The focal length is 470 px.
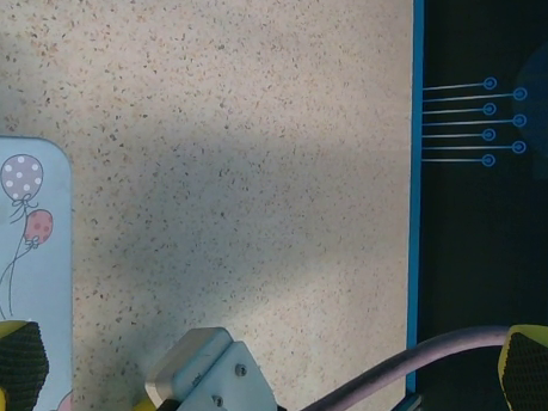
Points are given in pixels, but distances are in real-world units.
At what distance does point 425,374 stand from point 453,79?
0.45m

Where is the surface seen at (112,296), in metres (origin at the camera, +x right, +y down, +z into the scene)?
(-0.100, 0.056, 0.289)

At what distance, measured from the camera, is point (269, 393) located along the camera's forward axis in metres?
0.24

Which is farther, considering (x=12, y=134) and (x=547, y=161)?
(x=547, y=161)

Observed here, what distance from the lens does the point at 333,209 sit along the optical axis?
19.69 inches

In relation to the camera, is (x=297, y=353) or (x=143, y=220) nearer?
(x=143, y=220)

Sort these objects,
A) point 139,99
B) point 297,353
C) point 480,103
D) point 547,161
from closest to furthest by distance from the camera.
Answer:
point 139,99 → point 297,353 → point 547,161 → point 480,103

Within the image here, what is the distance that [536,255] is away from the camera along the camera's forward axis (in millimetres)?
642

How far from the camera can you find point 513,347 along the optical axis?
3.59 inches

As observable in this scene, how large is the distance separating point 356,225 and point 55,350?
0.40 meters

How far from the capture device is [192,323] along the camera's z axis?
13.58 inches

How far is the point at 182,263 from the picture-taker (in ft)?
1.09

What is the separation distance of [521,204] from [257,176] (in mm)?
439

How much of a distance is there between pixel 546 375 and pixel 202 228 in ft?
0.93

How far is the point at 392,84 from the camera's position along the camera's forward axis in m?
0.61

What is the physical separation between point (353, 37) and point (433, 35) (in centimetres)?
25.4

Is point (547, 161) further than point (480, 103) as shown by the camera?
No

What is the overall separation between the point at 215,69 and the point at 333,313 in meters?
0.29

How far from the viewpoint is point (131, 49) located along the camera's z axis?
0.941ft

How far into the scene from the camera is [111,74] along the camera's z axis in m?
0.28

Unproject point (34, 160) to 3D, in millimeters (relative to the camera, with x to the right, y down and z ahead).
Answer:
(-89, -17, 169)

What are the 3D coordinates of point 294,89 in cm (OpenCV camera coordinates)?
(1.9, -10.9, 42.9)

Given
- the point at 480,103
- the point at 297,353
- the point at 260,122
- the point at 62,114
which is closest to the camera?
the point at 62,114
